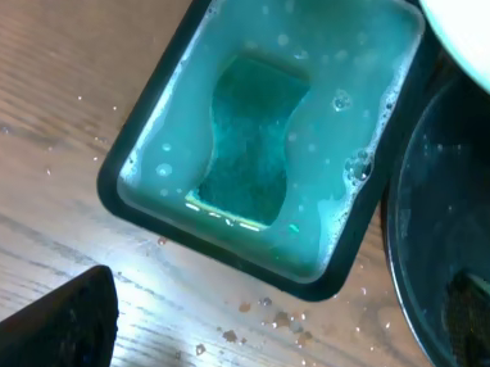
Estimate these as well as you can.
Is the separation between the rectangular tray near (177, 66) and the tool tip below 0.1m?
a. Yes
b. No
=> b
